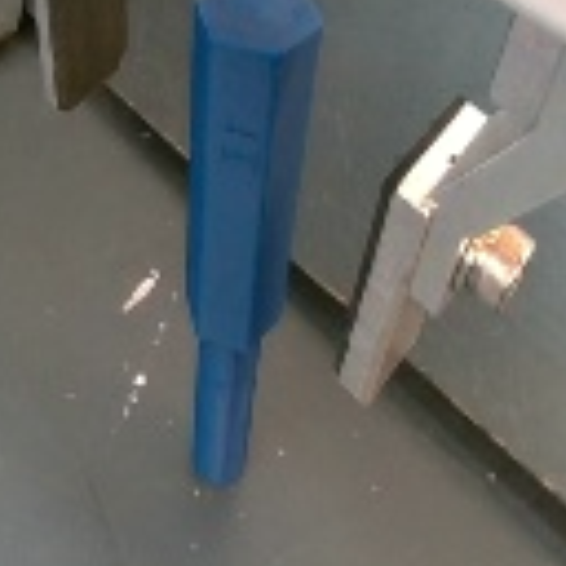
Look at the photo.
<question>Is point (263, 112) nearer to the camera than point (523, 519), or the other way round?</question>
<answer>point (263, 112)</answer>
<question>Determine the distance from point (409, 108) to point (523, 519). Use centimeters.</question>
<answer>9</answer>
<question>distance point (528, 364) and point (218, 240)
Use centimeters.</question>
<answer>10</answer>
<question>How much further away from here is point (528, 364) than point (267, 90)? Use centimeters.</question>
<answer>8</answer>
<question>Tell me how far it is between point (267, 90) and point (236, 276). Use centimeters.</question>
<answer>3</answer>
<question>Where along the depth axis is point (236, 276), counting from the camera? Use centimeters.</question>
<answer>14</answer>
